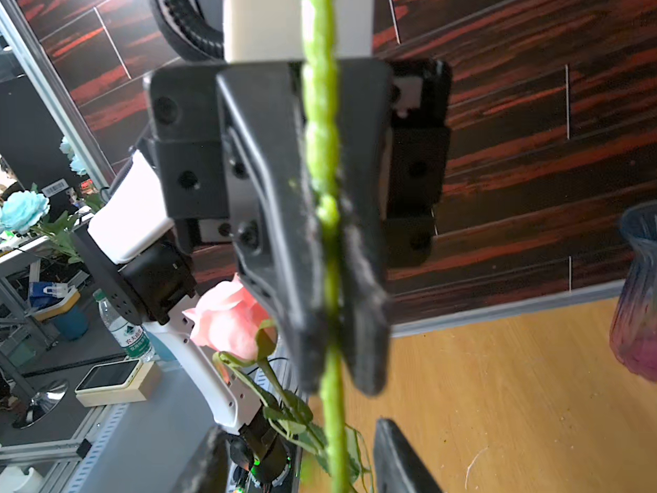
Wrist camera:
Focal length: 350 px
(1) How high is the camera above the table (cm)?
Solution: 54.1
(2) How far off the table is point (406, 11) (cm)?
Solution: 53.0
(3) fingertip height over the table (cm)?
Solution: 45.9
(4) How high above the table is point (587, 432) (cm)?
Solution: 0.0
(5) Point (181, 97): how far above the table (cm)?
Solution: 54.2
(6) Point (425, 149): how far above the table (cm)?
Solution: 50.0
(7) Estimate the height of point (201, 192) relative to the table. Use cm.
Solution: 51.3
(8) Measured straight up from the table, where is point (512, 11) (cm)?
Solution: 47.7
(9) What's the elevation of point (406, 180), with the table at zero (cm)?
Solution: 49.3
